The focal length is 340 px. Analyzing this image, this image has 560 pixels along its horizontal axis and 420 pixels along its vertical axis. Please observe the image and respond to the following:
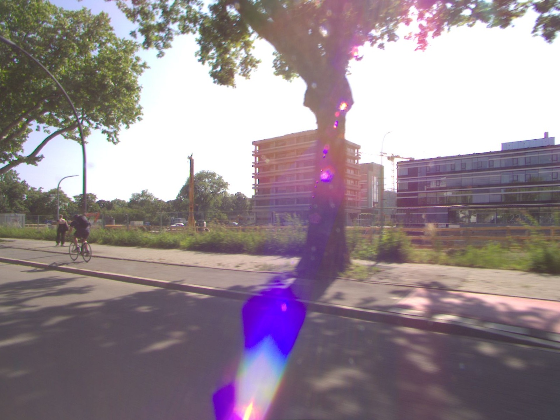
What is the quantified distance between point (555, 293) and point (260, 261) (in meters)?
8.02

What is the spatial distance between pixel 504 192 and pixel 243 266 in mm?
83668

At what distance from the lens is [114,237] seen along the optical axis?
2097 centimetres

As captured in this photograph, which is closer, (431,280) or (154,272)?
(431,280)

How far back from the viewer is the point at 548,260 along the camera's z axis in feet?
28.9

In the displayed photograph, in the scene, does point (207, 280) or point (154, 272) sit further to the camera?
point (154, 272)

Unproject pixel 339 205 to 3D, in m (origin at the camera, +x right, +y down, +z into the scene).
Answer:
(1.54, -0.10, 8.80)

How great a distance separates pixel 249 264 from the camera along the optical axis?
36.4 feet

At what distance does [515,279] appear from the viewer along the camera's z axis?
7806 millimetres

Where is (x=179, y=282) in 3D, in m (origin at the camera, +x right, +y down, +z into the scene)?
(-2.42, 1.70, 8.45)

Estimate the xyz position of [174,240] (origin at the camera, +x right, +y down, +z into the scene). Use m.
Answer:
(-5.25, 1.46, 17.49)

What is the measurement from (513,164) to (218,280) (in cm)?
8624

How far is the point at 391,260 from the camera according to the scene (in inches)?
436

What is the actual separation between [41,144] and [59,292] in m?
24.3

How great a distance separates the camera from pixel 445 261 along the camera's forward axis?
10.3 meters

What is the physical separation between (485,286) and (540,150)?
8421cm

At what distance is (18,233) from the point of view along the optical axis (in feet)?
95.6

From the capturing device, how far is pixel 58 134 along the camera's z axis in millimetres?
27873

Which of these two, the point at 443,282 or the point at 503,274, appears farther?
the point at 503,274

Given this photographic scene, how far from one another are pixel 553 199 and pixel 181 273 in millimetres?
85733

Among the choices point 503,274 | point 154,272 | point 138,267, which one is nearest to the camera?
point 503,274

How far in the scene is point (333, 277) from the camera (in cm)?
813

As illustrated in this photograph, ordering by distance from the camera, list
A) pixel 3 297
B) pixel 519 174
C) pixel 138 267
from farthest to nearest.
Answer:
pixel 519 174, pixel 138 267, pixel 3 297
